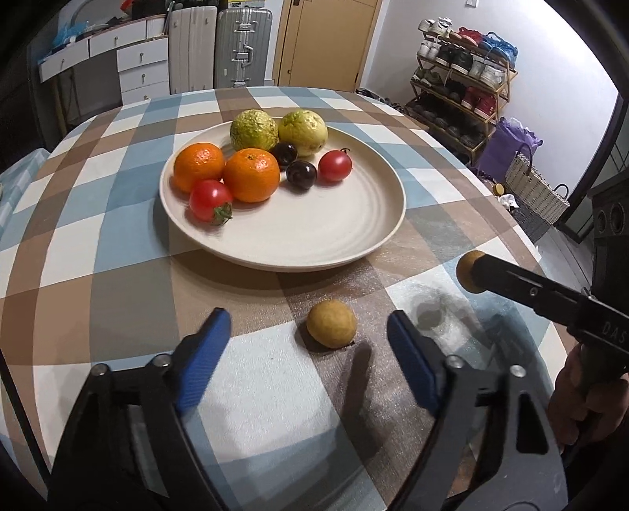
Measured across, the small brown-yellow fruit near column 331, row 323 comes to 2.7 cm.
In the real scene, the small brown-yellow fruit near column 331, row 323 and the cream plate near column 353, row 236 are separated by 7.7 cm, point to point.
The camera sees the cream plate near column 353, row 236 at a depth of 17.3 cm.
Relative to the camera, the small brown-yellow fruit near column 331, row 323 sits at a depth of 11.4 cm.
